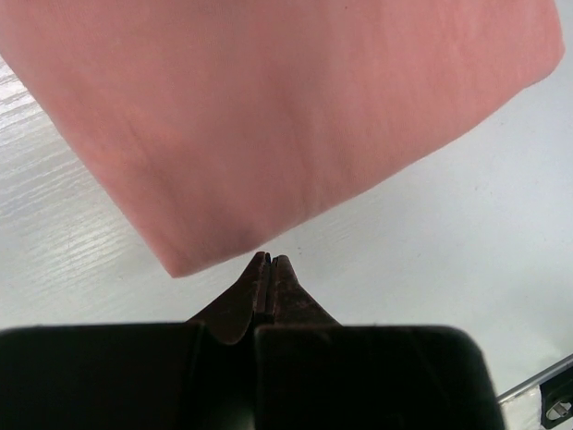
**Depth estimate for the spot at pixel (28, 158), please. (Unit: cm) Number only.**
13.8

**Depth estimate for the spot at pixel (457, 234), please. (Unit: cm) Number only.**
22.2

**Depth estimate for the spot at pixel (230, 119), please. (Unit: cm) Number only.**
13.4

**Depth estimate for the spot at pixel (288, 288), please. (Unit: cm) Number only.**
10.1

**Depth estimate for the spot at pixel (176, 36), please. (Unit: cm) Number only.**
11.8

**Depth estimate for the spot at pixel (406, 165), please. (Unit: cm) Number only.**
17.1

